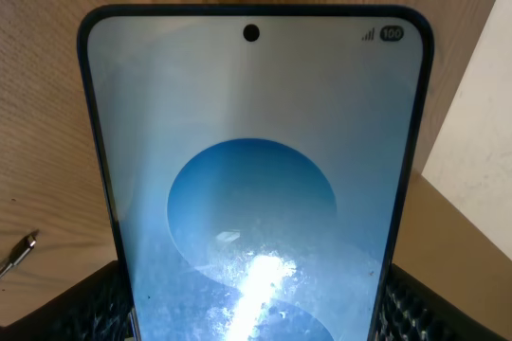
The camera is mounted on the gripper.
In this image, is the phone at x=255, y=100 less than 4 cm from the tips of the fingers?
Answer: No
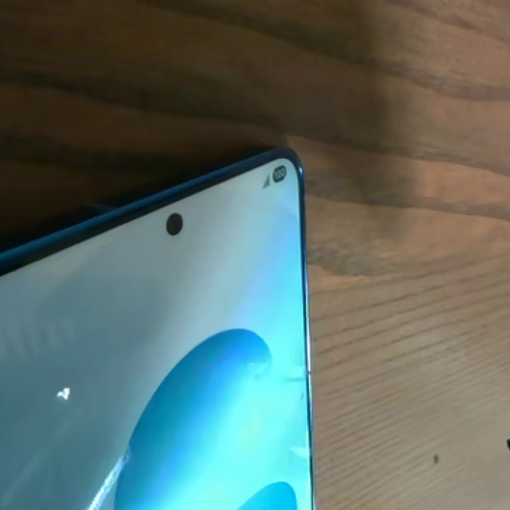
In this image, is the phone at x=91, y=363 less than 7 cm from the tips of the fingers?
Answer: Yes
